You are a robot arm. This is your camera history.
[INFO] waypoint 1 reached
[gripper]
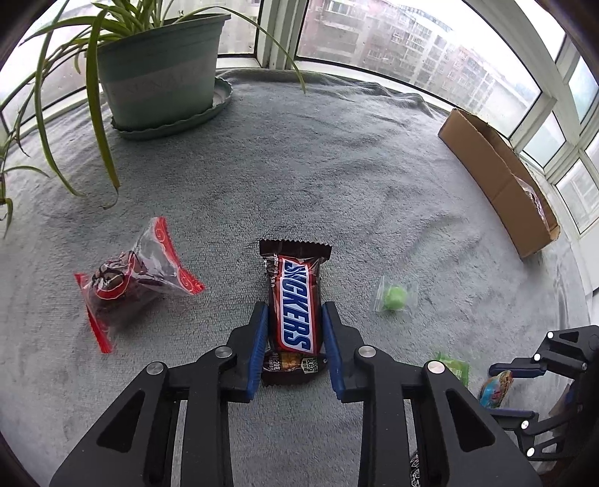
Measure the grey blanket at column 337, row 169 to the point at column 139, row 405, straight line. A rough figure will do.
206 mm
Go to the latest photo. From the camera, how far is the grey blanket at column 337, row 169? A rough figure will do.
191 mm
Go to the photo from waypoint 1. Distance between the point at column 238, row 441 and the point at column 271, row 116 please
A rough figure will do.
279 mm
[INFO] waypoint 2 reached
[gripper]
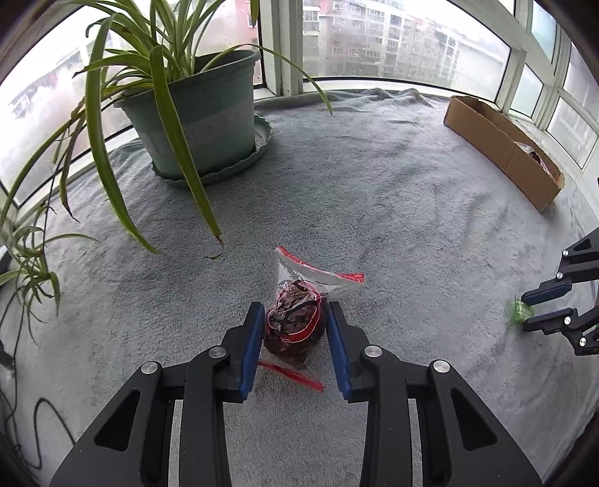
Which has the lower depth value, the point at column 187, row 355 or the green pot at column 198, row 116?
the point at column 187, row 355
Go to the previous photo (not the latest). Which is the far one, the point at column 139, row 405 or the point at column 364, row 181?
the point at column 364, row 181
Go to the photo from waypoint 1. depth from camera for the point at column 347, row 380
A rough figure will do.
68 mm
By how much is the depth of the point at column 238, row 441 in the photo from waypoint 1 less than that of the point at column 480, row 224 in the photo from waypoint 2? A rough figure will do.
99 mm
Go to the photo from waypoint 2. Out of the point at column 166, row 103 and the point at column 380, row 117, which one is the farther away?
the point at column 380, row 117
